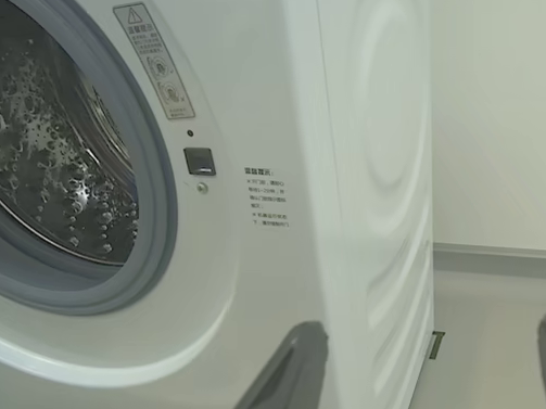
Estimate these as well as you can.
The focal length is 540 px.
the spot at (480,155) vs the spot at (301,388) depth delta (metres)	0.86
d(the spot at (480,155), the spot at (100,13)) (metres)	0.72
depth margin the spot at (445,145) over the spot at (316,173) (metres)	0.58
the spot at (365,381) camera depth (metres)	0.53
